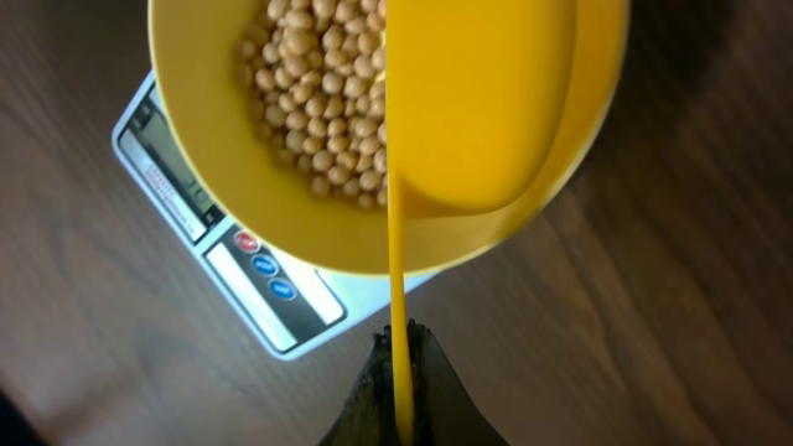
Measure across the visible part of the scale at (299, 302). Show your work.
Physical span ≈ 15.6 cm
Edge pixels: (115, 127), (344, 330)
Span in the image = √((344 - 115)² + (330 - 127)²) = 306 px
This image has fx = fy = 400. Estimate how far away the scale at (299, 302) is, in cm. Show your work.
Distance from the camera = focal length × physical span / span in the image = 400 × 15.6 / 306 = 20.4 cm
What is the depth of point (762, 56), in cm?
14.4
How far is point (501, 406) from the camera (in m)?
0.205
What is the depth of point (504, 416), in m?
0.206
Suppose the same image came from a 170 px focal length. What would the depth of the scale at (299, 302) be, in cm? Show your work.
Distance from the camera = focal length × physical span / span in the image = 170 × 15.6 / 306 = 8.7 cm
